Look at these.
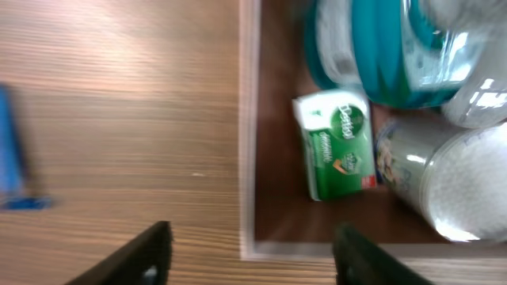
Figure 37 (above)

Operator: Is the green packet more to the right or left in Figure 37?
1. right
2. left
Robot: 1
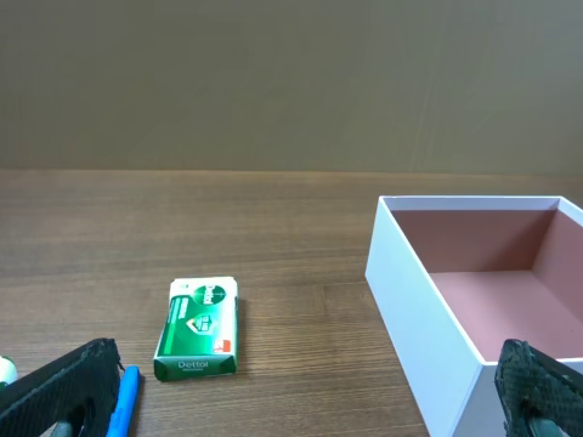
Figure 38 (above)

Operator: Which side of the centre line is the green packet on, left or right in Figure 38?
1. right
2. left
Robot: 2
